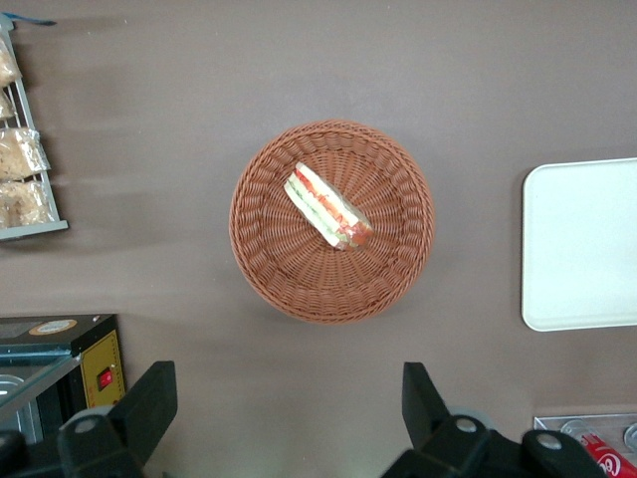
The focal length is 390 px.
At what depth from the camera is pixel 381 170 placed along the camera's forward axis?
0.58m

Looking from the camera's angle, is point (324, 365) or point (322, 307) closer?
point (322, 307)

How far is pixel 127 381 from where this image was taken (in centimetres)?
66.0

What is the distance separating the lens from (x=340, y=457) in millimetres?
676

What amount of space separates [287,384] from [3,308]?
49.2cm

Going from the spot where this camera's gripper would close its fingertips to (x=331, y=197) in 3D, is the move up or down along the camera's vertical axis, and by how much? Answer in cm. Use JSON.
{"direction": "up", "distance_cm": 11.3}

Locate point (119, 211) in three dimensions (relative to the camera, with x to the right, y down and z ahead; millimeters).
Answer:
(-321, -52, 613)

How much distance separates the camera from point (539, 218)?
598mm

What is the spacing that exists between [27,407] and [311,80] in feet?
1.96

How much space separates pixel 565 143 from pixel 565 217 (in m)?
0.11

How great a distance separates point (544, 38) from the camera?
558 millimetres

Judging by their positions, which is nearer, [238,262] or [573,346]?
[238,262]

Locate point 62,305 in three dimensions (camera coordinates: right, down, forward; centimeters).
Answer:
(-43.3, 10.2, 64.0)

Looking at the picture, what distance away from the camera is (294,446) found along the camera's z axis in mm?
674

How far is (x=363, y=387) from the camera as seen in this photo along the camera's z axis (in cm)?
65.4

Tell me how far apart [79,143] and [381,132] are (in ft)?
1.52

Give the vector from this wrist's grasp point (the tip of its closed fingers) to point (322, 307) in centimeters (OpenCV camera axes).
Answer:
(1.5, 4.4, 42.8)

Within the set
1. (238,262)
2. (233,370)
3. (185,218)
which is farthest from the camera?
(233,370)

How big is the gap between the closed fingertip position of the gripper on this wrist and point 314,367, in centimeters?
51.1

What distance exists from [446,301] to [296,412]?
0.32 m

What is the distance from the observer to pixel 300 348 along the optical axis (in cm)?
64.5

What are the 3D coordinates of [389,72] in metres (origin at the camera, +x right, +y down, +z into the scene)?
(0.101, -0.255, 0.570)

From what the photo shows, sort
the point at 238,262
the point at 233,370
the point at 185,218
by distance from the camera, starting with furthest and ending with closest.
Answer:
the point at 233,370, the point at 185,218, the point at 238,262

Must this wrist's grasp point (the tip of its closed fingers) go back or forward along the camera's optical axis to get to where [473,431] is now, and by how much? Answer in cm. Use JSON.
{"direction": "back", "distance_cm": 6.3}

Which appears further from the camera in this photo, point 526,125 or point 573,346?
point 573,346

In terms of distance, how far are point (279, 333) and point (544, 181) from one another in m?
0.48

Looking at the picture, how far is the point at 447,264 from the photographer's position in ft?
2.02
